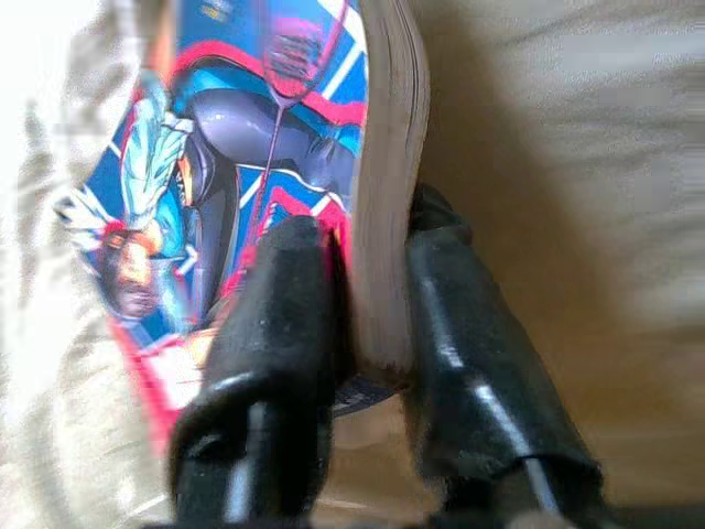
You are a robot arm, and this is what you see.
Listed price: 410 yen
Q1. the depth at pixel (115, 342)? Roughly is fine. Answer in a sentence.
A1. Its depth is about 231 mm.

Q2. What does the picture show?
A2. A gripper with two black fingers is holding a thick paperback book with a colorful illustrated cover over a pale, wrinkled surface.

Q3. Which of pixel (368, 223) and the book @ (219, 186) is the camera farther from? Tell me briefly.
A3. Farther: the book @ (219, 186)

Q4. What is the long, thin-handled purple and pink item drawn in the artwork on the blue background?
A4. A badminton racket

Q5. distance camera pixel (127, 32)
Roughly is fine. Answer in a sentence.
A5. That's 206 mm.

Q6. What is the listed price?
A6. The listed price is 410 yen.

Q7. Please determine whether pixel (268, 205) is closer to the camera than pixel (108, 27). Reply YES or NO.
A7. YES

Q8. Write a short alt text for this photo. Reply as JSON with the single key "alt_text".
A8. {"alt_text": "Black gripper fingers holding a thick book with a colorful illustrated cover above a beige surface"}

